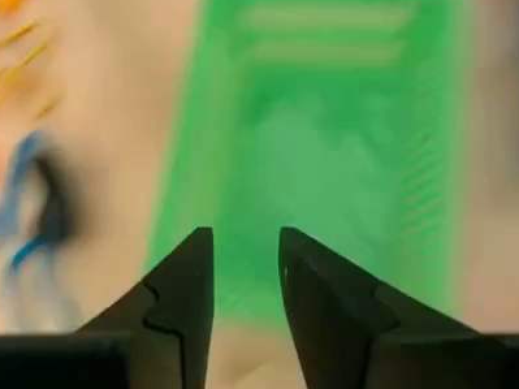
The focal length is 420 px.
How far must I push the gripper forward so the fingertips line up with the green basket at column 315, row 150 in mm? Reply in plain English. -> About 125 mm along the axis.
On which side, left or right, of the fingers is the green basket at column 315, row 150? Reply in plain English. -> Hmm, right.
